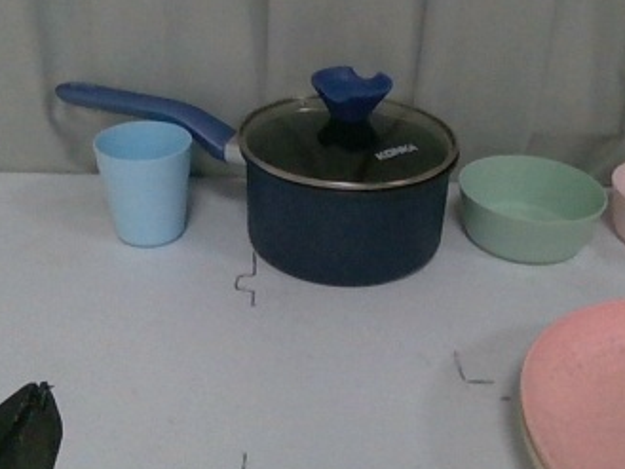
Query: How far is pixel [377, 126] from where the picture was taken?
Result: 0.602 metres
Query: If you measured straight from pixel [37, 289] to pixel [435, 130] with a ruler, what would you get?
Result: 0.334 metres
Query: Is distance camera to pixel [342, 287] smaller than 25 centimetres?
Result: No
